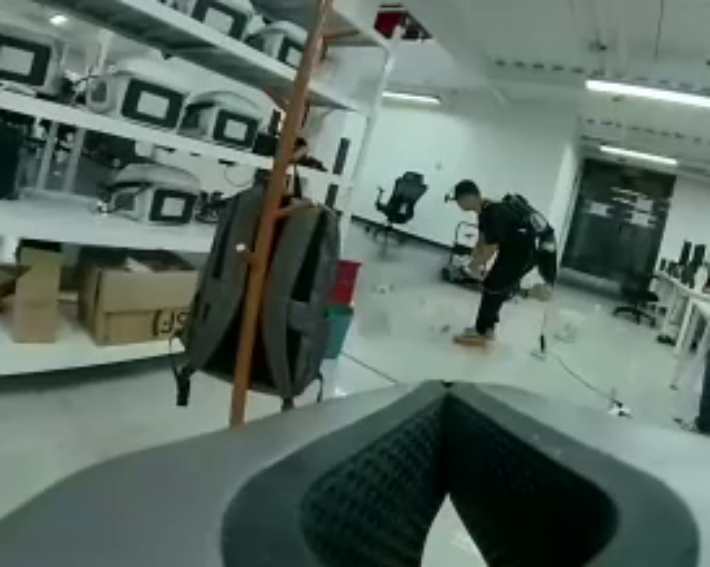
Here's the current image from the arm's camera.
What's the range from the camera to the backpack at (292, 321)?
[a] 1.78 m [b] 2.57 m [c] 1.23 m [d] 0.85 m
[d] 0.85 m
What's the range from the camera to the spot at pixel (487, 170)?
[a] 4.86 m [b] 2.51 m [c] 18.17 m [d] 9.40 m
[a] 4.86 m
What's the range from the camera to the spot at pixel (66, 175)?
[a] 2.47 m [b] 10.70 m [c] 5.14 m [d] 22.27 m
[a] 2.47 m
